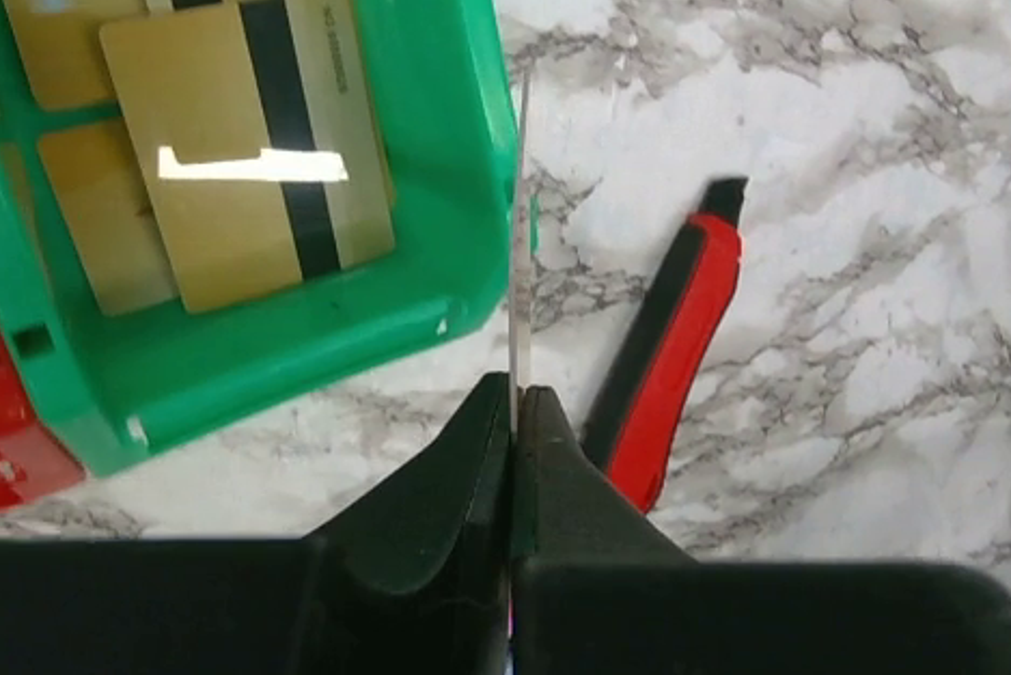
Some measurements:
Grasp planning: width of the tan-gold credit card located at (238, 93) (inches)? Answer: 2.6 inches.
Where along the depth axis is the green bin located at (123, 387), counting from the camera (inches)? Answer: 8.7 inches.
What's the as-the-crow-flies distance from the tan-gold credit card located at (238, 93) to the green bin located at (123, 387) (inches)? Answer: 3.4 inches.
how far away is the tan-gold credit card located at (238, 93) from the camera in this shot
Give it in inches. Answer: 9.2 inches.
